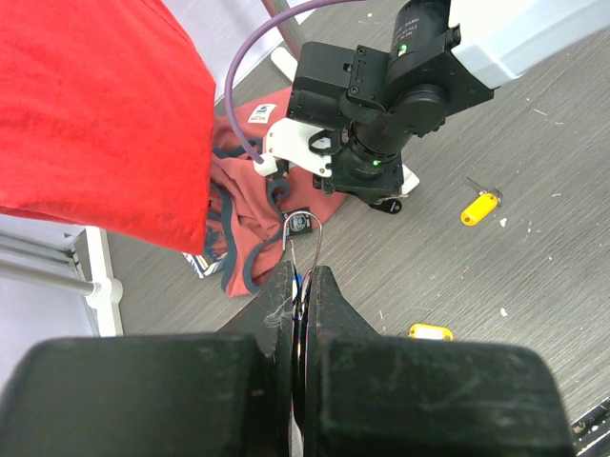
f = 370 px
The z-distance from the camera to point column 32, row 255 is 70 centimeters.
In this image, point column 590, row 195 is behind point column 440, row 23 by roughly 17 centimeters.
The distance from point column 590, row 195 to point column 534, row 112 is 13 centimeters.
